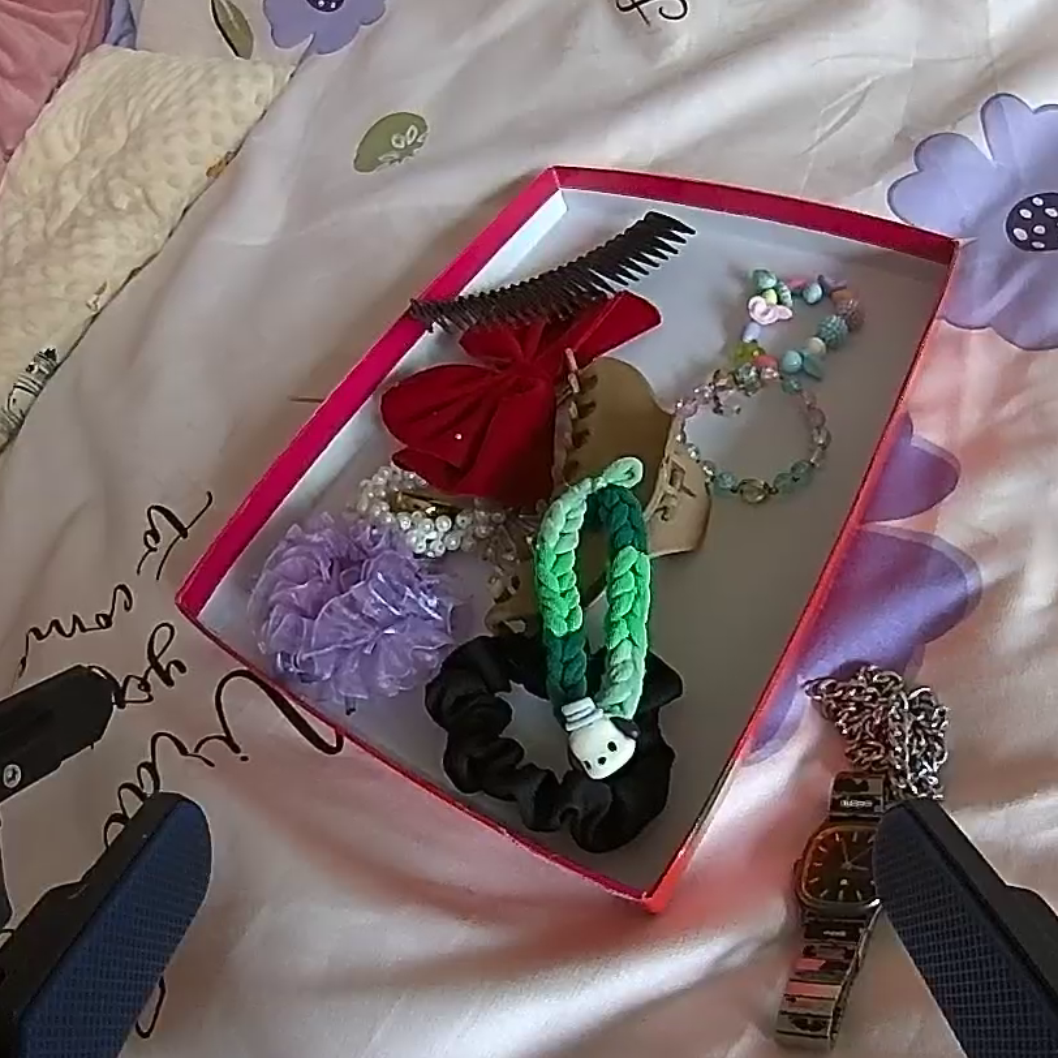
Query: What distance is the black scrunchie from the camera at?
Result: 22.4 centimetres
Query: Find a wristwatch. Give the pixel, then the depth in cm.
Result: [833, 907], 19.7 centimetres
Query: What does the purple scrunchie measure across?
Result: 6.3 centimetres
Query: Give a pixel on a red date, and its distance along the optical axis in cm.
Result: I can't spot any red date.
